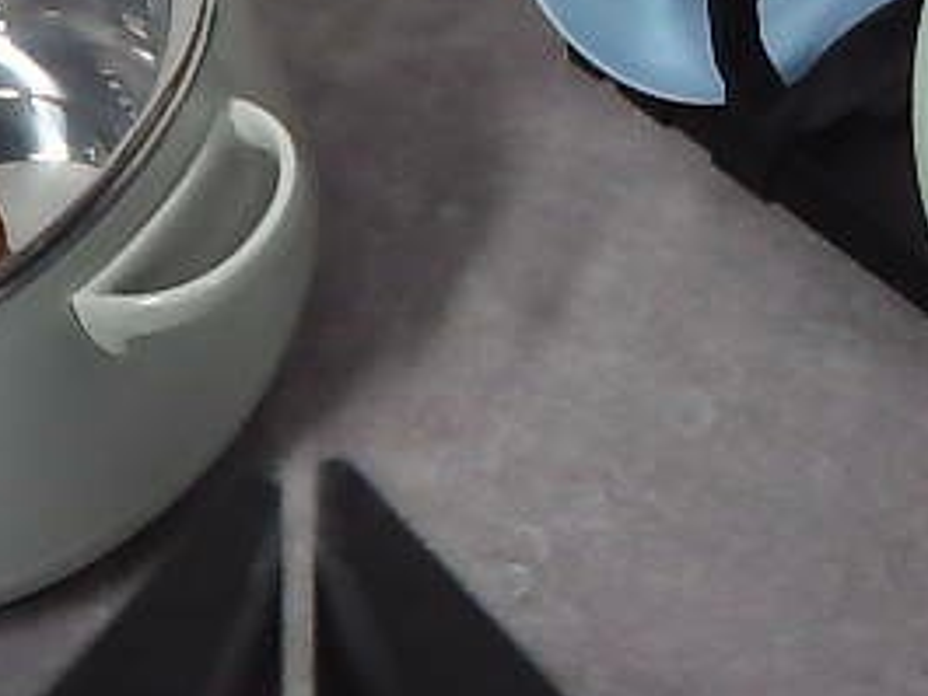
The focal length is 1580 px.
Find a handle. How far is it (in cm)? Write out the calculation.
Location: (110, 316)
Opposite edges: (112, 351), (290, 130)
Size in the image = √((290 - 112)² + (351 - 130)²) = 284 px
Real size ≈ 7.2 cm
Depth = focal length · real size / size in the image = 1580 · 7.2 / 284 = 40.1 cm
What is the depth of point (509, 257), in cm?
51.4
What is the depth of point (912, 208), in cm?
47.5
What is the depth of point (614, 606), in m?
0.430
